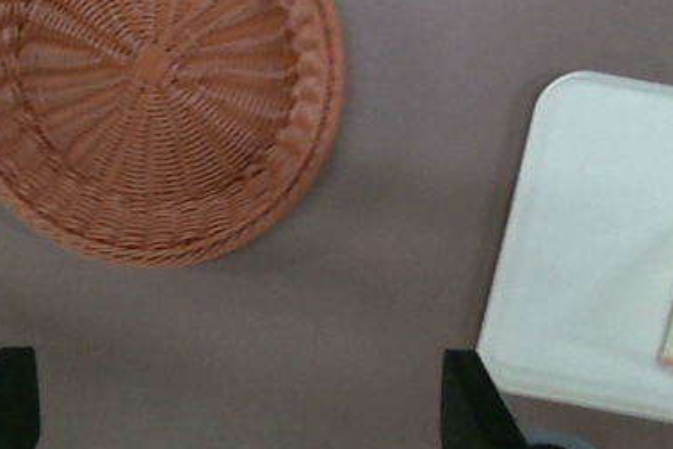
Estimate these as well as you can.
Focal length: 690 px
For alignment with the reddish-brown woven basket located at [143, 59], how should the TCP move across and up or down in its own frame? 10.4 cm to the left and 4.8 cm up.
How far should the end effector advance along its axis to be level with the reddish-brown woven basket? 38.5 cm.
